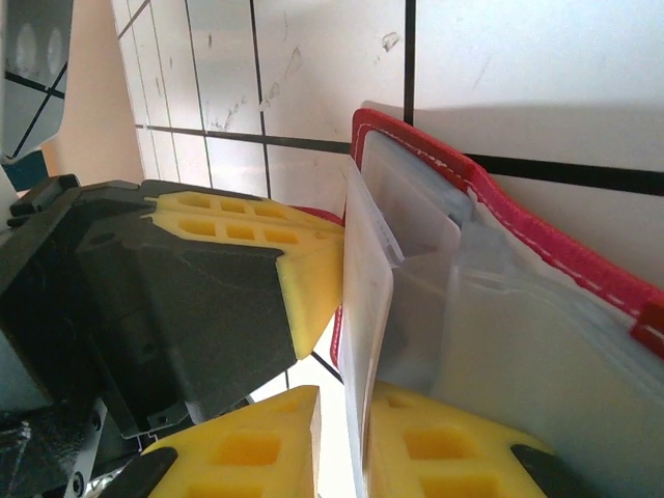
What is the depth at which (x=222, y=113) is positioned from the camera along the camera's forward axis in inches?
9.30

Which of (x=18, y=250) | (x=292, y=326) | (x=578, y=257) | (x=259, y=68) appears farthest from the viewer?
(x=259, y=68)

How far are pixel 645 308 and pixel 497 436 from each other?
0.095 ft

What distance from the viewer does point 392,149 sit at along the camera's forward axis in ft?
0.367

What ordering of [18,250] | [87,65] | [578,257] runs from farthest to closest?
[87,65], [18,250], [578,257]

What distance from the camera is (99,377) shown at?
0.105 metres

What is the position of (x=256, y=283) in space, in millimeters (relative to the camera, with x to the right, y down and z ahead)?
(-19, 8, 104)

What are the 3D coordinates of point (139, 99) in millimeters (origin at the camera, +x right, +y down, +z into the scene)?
(-214, -172, 452)

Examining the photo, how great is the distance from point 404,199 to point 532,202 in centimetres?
2.9

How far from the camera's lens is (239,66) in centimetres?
20.1

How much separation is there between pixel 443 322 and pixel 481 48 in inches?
2.35

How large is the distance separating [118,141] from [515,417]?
62.5 cm

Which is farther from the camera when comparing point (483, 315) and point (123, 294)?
point (123, 294)

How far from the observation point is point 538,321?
0.064m

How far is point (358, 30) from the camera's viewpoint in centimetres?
12.1

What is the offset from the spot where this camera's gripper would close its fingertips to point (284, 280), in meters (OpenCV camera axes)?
(-0.014, -0.027, 0.013)

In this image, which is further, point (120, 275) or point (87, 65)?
point (87, 65)

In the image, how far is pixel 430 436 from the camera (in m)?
0.070

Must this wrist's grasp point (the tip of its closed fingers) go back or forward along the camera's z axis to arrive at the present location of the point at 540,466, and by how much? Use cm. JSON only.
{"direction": "back", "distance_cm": 3.6}

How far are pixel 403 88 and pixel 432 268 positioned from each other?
58 millimetres

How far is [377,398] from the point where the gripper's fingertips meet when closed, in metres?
0.016

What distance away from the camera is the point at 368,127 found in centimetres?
12.4

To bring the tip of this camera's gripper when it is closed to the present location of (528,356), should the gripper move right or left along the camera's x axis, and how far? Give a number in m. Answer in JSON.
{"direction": "right", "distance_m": 0.029}

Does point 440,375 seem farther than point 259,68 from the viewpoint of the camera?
No

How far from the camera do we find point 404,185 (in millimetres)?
102

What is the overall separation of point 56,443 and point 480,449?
0.083 meters

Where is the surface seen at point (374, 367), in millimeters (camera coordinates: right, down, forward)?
(8, 22, 79)
